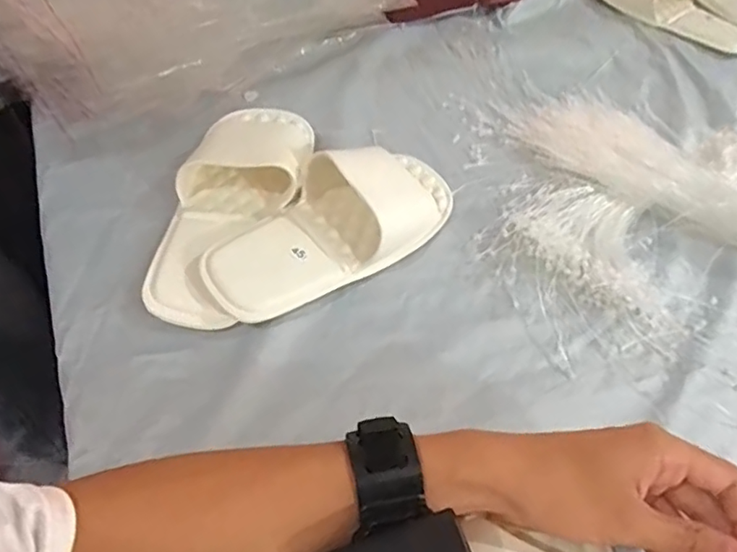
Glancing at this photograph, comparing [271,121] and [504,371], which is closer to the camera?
[504,371]

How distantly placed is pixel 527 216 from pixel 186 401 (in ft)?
1.03

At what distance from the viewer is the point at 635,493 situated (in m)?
0.30

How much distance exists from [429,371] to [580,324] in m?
0.13

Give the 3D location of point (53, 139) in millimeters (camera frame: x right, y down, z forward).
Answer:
(-286, -124, 507)

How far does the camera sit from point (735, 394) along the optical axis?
0.42 m

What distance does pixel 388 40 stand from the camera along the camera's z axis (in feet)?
2.17

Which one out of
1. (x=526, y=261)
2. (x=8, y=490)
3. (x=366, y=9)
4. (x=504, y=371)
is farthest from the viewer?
(x=366, y=9)

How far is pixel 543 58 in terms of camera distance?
0.66m

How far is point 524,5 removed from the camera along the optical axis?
0.73 meters

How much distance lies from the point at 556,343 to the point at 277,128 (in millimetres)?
297

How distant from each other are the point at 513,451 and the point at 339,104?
0.40 meters

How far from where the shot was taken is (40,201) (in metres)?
0.48

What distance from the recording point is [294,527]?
0.29 metres

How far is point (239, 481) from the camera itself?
11.28 inches

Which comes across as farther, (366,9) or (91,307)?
(366,9)

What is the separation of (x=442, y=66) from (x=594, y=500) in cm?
48.4

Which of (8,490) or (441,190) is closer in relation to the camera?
(8,490)

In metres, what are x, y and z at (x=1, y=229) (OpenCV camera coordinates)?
(-0.467, -0.059, 0.707)

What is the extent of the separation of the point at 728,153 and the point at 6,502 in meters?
0.60

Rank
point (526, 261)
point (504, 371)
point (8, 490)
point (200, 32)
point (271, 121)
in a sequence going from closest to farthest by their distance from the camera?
point (8, 490) < point (504, 371) < point (526, 261) < point (271, 121) < point (200, 32)

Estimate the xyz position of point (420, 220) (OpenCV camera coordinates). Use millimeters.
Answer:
(42, -46, 475)

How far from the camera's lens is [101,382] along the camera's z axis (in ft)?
1.25
